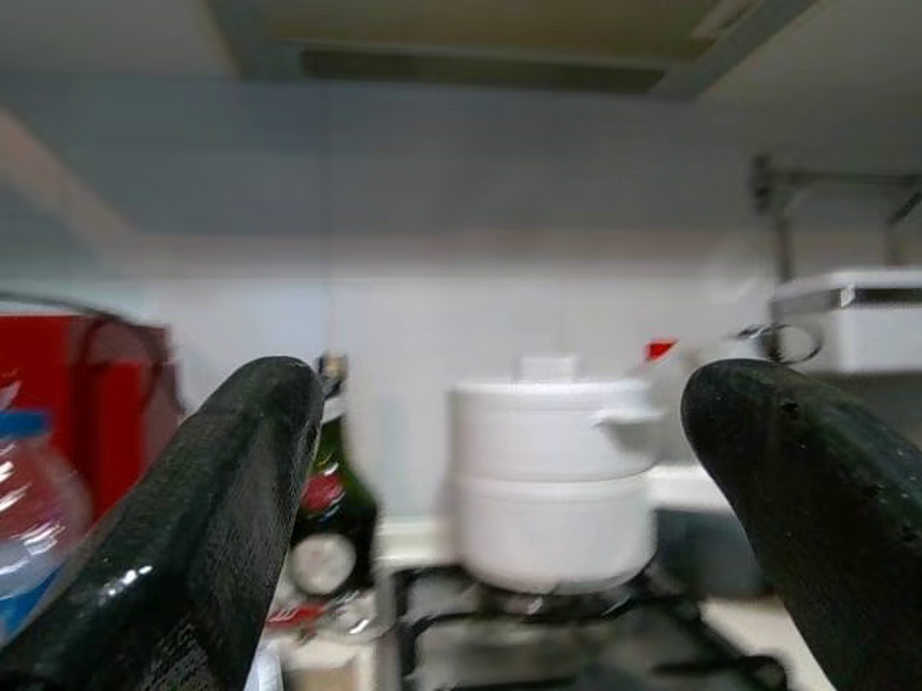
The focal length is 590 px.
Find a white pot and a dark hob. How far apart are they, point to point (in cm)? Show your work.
White pot: at (529, 536), depth ≈ 46.1 cm
Dark hob: at (466, 637), depth ≈ 46.4 cm
Difference across the image ≈ 9.6 cm
Depth difference = 46.4 - 46.1 = 0.3 cm
Straight-line distance = √(difference across the image² + depth difference²) = √(9.6² + 0.3²) = 9.6 cm
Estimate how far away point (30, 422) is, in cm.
27.9
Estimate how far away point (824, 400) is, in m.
0.074
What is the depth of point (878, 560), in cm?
6.2
